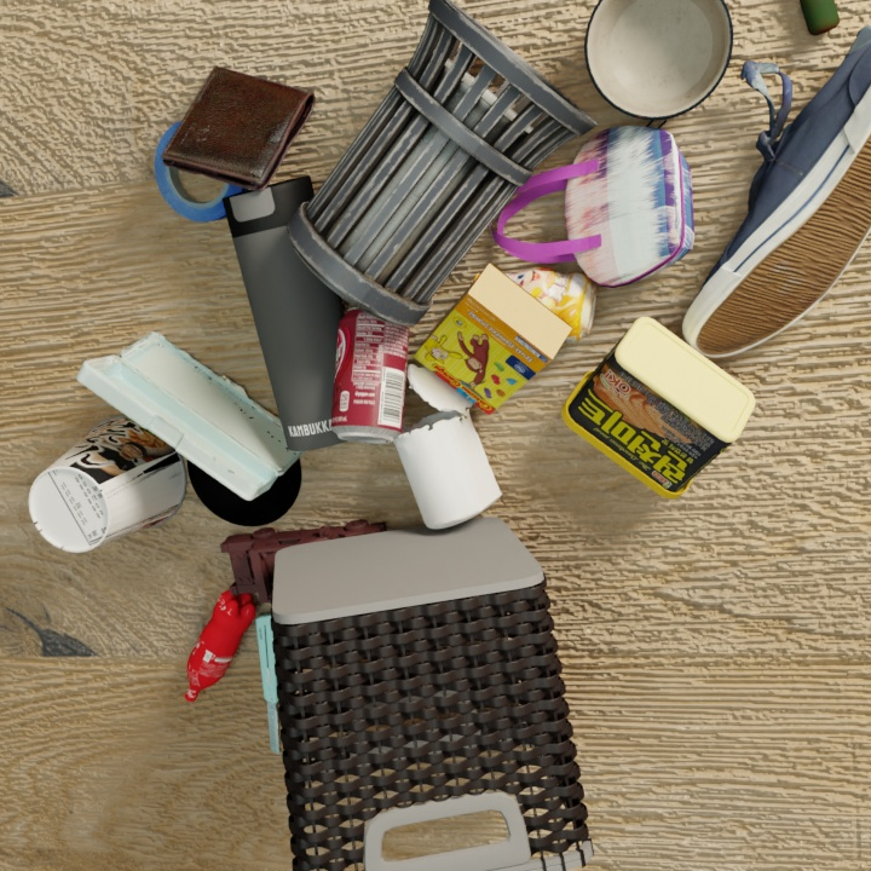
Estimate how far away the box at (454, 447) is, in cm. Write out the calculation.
Endpoints: (412, 363), (466, 522)
True size ≈ 15.5 cm
Apparent size = sqrt((466 - 412)^2 + (522 - 363)^2) = 168 px
Focal length ≈ 1110 px
Depth = focal length * true size / apparent size = 1110 * 15.5 / 168 = 102.4 cm
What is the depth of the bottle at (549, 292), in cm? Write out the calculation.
Endpoints: (516, 270), (583, 337)
True size ≈ 8.4 cm
Apparent size = sqrt((583 - 516)^2 + (337 - 270)^2) = 95 px
Depth = focal length * true size / apparent size = 1110 * 8.4 / 95 = 98.1 cm
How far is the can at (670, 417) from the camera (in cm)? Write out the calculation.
Endpoints: (598, 364), (719, 454)
True size ≈ 12.9 cm
Apparent size = sqrt((719 - 598)^2 + (454 - 364)^2) = 151 px
Depth = focal length * true size / apparent size = 1110 * 12.9 / 151 = 94.8 cm
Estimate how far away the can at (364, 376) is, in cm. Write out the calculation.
Endpoints: (372, 314), (361, 441)
True size ≈ 11.3 cm
Apparent size = sqrt((372 - 361)^2 + (441 - 314)^2) = 127 px
Depth = focal length * true size / apparent size = 1110 * 11.3 / 127 = 98.8 cm
